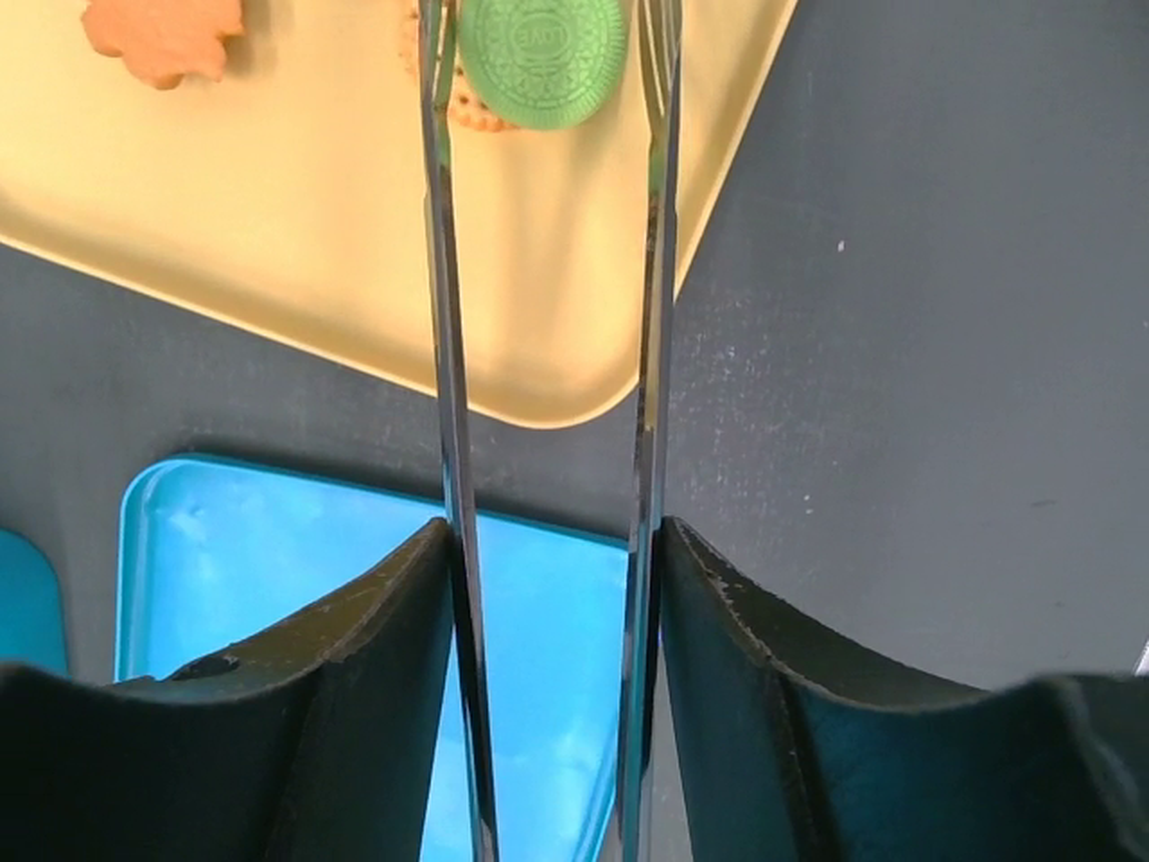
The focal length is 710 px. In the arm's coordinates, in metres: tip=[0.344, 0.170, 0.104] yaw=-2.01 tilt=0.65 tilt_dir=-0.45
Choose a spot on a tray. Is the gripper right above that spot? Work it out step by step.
Tray: at (254, 198)
Going straight down, the gripper lands at: (558, 440)
Gap right in the picture ≈ -0.092 m
Gap up in the picture ≈ 0.075 m
Picture right, in the arm's axes = (cos(yaw), sin(yaw)) = (cos(-2.01), sin(-2.01)) = (-0.425, -0.905)
Picture up, in the arm's axes = (-sin(yaw), cos(yaw)) = (0.905, -0.425)
Move = gap right × picture right + gap up × picture up = -0.092 × (-0.425, -0.905) + 0.075 × (0.905, -0.425) = (0.107, 0.051) m
Goal = tip + move = (0.344, 0.170) + (0.107, 0.051) = (0.451, 0.221) m
Length of the move = √(0.107² + 0.051²) = 0.119 m
Lined up (within 0.02 m)? 0.119 ≥ 0.02, so no
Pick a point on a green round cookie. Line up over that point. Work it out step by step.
Green round cookie: at (544, 61)
Going straight down, the gripper lands at: (558, 440)
Gap right in the picture ≈ -0.004 m
Gap up in the picture ≈ 0.105 m
Picture right, in the arm's axes = (cos(yaw), sin(yaw)) = (cos(-2.01), sin(-2.01)) = (-0.425, -0.905)
Picture up, in the arm's axes = (-sin(yaw), cos(yaw)) = (0.905, -0.425)
Move = gap right × picture right + gap up × picture up = -0.004 × (-0.425, -0.905) + 0.105 × (0.905, -0.425) = (0.097, -0.041) m
Goal = tip + move = (0.344, 0.170) + (0.097, -0.041) = (0.441, 0.129) m
Length of the move = √(0.097² + (-0.041)²) = 0.105 m
Lined up already (within 0.02 m)? 0.105 ≥ 0.02, so no
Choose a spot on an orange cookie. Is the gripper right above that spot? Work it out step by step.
Orange cookie: at (169, 40)
Going straight down, the gripper lands at: (558, 440)
Gap right in the picture ≈ -0.105 m
Gap up in the picture ≈ 0.114 m
Picture right, in the arm's axes = (cos(yaw), sin(yaw)) = (cos(-2.01), sin(-2.01)) = (-0.425, -0.905)
Picture up, in the arm's axes = (-sin(yaw), cos(yaw)) = (0.905, -0.425)
Move = gap right × picture right + gap up × picture up = -0.105 × (-0.425, -0.905) + 0.114 × (0.905, -0.425) = (0.148, 0.047) m
Goal = tip + move = (0.344, 0.170) + (0.148, 0.047) = (0.492, 0.217) m
Length of the move = √(0.148² + 0.047²) = 0.155 m
Lined up (within 0.02 m)? 0.155 ≥ 0.02, so no
